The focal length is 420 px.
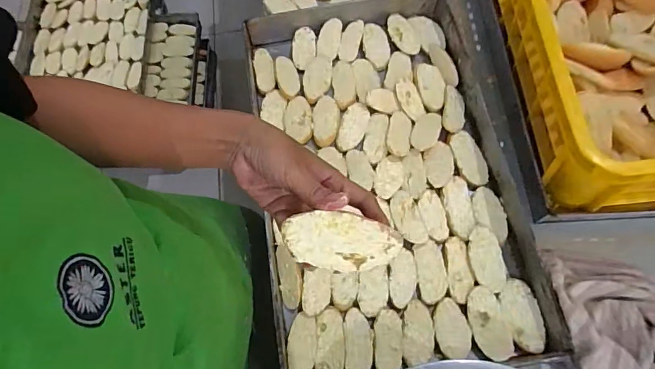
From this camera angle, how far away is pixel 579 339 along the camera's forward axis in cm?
53.4

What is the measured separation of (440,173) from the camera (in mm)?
659

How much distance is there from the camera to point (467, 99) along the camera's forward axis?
697 millimetres

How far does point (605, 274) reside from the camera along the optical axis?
603mm

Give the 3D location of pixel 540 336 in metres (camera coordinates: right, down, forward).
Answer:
(0.280, 0.202, 0.565)

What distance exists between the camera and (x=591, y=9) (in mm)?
648

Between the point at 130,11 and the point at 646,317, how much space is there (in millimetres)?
1431

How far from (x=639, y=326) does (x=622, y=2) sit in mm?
475

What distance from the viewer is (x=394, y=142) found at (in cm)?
68.2

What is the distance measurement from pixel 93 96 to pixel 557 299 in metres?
0.567

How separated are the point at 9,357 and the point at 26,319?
0.015 metres

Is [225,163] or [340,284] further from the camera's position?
[340,284]

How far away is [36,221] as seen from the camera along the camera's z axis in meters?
0.175

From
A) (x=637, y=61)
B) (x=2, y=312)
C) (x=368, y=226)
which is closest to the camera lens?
(x=2, y=312)

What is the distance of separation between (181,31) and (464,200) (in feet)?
3.428

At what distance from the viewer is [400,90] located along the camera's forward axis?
2.353 ft

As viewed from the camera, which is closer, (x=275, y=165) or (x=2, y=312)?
(x=2, y=312)

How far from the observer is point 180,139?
349 mm

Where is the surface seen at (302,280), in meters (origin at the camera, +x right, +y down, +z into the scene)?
(-0.037, 0.138, 0.594)

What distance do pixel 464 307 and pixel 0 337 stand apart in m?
0.555

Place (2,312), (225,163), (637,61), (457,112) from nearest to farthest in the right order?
1. (2,312)
2. (225,163)
3. (637,61)
4. (457,112)

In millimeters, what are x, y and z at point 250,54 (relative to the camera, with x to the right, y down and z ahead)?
(-144, -239, 763)

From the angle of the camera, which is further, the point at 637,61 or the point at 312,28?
the point at 312,28
